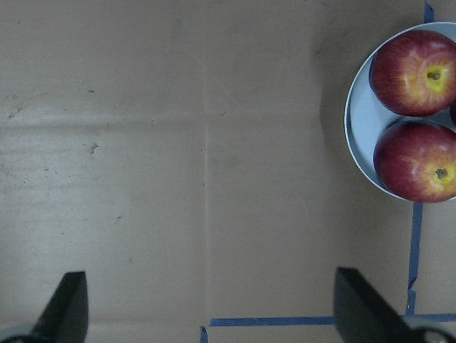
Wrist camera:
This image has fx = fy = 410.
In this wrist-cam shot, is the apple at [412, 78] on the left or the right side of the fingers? Relative to the gripper, the apple at [412, 78] is on the right.
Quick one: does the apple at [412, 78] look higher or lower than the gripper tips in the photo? The apple at [412, 78] is higher in the photo.
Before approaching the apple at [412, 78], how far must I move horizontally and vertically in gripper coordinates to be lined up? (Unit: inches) To center the apple at [412, 78] on the tool axis, the gripper moves 7.4 inches to the right and 3.4 inches up.
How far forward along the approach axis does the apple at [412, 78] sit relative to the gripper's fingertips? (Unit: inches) Moving straight along its axis, the tool tip reaches the level of the apple at [412, 78] after 7.9 inches.
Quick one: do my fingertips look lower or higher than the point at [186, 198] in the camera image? In the camera image, the fingertips appear lower than the point at [186, 198].
